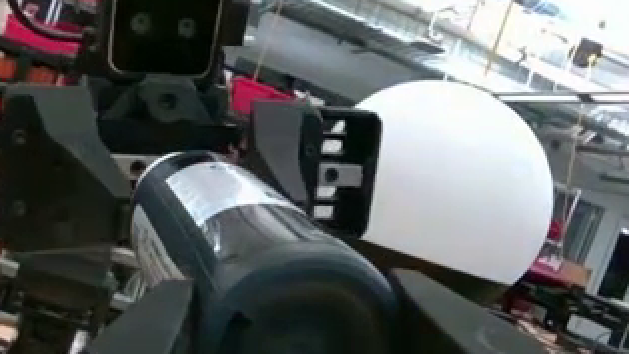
[request] Can you tell how far pixel [415, 37] is from the camera? Round it.
[reply] 5.0 m
[request] What's the straight distance from pixel [611, 45] over to pixel [65, 285]? Round it.
[reply] 5.3 m
[request] Guess how far pixel [521, 51] is from the lens. Round it.
[reply] 5.1 m
